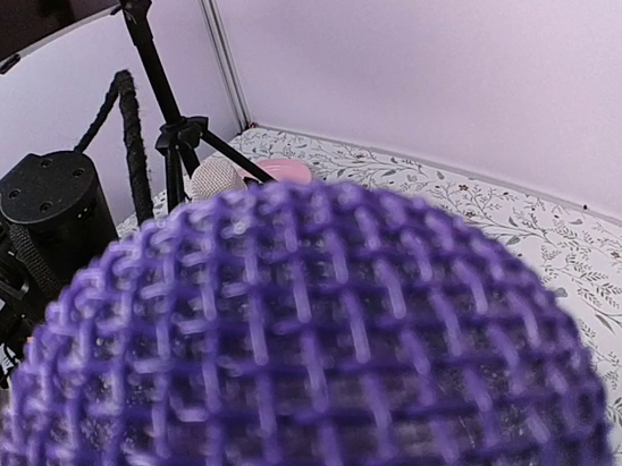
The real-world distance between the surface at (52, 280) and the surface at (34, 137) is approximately 68.4 centimeters.
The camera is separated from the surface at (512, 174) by 65.1 centimeters.
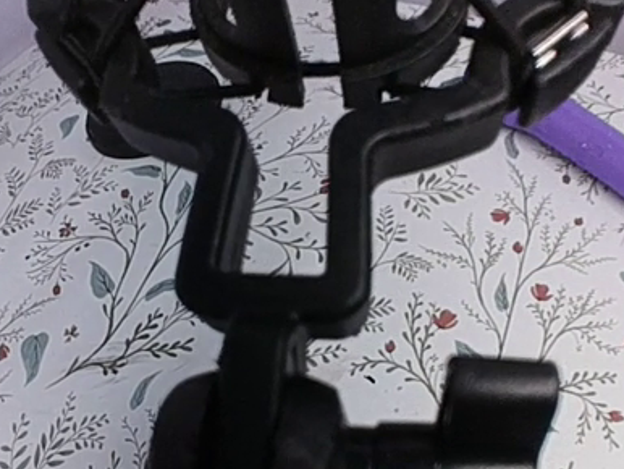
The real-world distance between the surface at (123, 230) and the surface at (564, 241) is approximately 27.2 centimeters.
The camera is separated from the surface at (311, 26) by 49.0 centimeters.
